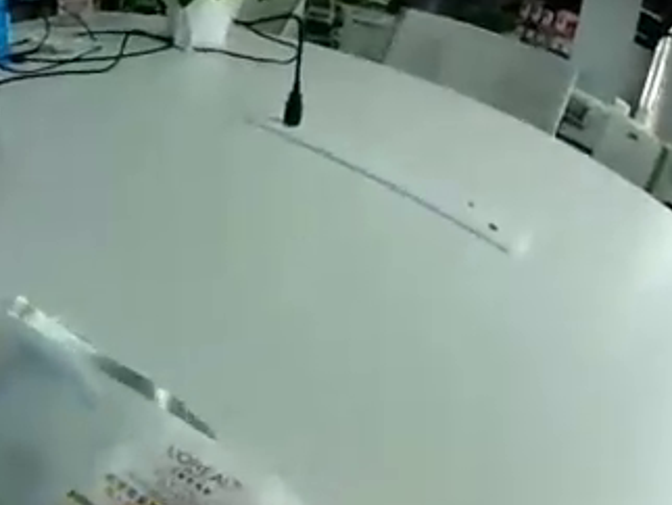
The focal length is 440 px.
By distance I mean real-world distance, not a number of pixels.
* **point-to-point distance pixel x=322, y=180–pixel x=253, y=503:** 0.262 m.
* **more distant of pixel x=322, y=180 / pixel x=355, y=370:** Pixel x=322, y=180.
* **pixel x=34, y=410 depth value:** 0.123 m.
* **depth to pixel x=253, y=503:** 0.127 m.
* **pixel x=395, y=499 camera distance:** 0.143 m.
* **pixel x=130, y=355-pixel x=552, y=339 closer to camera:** Pixel x=130, y=355.
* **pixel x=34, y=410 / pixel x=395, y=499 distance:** 0.137 m.
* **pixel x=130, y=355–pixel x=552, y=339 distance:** 0.231 m.
